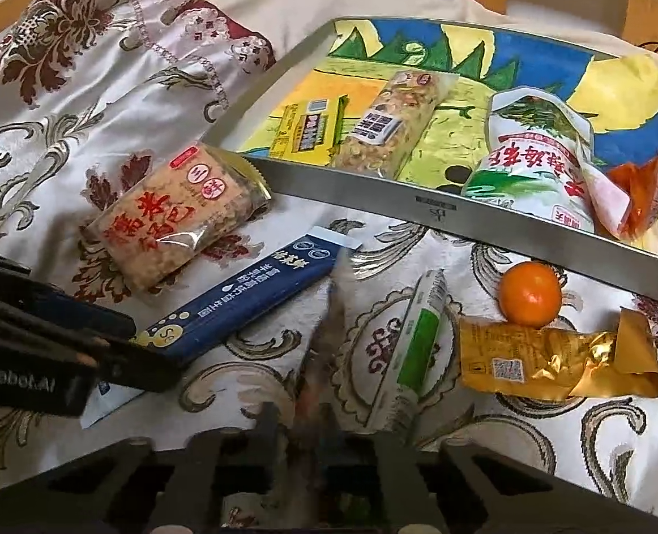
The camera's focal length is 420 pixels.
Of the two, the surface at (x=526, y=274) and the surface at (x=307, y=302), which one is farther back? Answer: I think the surface at (x=307, y=302).
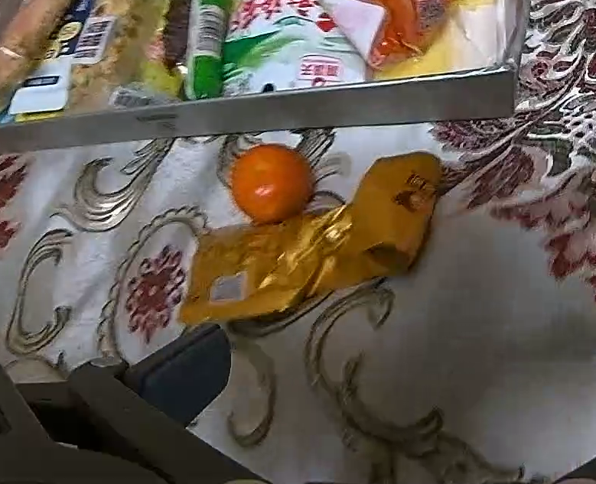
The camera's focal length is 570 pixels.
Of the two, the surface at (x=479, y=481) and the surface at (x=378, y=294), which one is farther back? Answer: I think the surface at (x=378, y=294).
